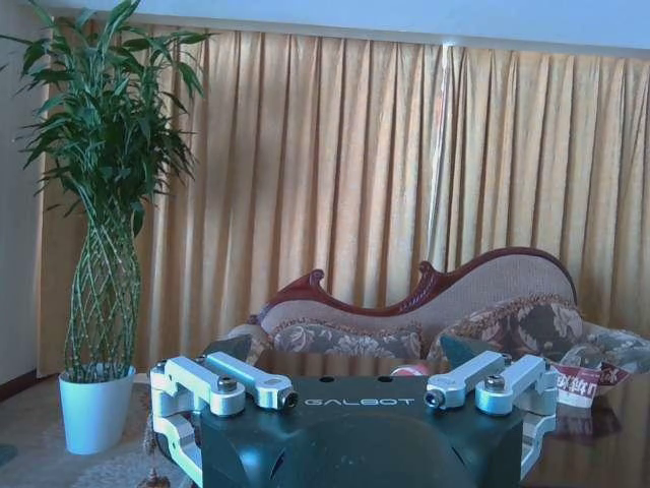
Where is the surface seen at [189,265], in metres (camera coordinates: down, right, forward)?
(0.106, -0.885, 2.581)

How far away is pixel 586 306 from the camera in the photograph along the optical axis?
2622 mm

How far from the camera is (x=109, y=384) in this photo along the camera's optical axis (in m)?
1.848

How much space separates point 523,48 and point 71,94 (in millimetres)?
2621

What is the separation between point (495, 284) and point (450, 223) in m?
0.687

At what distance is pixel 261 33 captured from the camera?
2562 mm

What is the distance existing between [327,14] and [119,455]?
2483 millimetres

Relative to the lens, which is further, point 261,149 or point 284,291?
point 261,149

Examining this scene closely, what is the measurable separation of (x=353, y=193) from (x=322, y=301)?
33.08 inches

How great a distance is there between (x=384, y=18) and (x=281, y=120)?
845 millimetres

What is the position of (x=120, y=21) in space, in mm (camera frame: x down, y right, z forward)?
(-1002, -908, 1747)

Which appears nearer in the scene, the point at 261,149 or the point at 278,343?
the point at 278,343

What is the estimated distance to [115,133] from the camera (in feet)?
5.929

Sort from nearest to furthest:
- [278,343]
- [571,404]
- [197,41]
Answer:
1. [571,404]
2. [278,343]
3. [197,41]

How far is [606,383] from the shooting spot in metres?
0.744

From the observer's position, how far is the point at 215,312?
264.2cm

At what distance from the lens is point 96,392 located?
71.66 inches

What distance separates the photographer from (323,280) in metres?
2.603

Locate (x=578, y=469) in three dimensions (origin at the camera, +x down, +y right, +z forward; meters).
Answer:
(0.279, 0.320, 0.504)

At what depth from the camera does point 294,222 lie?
2611 millimetres

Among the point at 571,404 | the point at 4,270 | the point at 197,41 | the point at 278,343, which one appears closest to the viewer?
the point at 571,404

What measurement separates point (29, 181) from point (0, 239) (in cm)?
40.6

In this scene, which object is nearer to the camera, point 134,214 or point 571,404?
point 571,404
